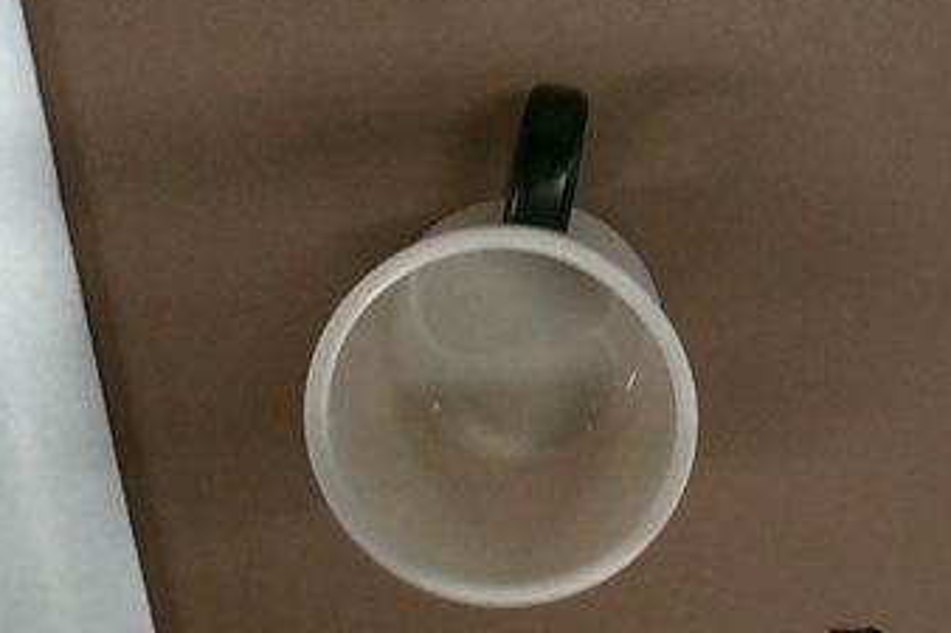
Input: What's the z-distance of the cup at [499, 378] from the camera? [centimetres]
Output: 35.0cm.
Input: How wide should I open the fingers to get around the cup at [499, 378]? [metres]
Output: 0.092m.
